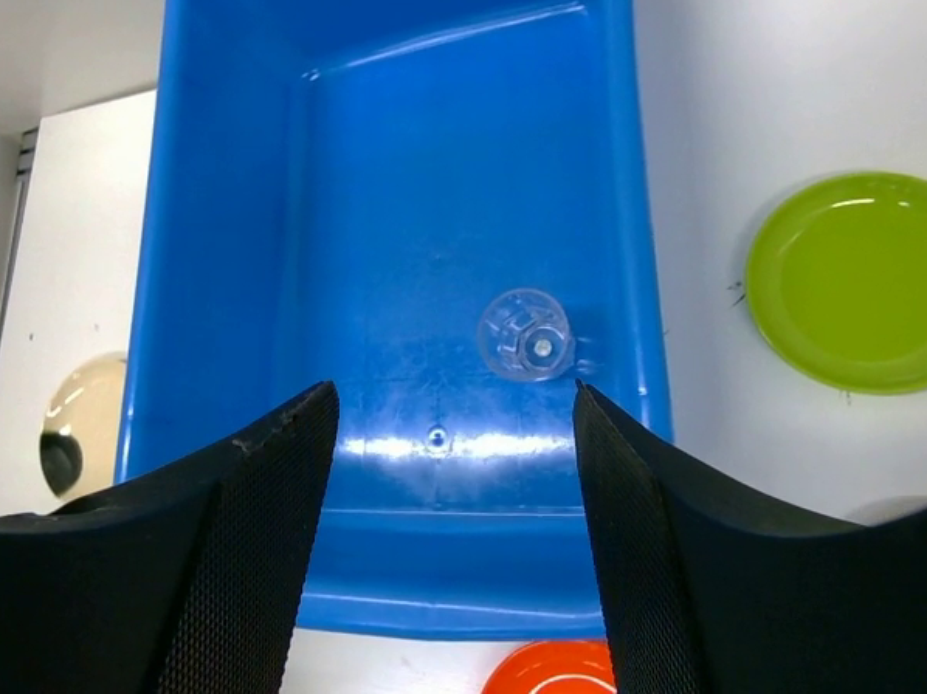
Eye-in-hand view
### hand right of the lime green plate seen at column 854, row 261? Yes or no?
No.

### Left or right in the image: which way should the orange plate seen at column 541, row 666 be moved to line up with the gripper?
Left.

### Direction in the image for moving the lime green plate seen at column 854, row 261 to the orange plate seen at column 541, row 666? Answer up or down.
Down.

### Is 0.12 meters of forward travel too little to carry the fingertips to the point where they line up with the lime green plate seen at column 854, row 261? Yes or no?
Yes.

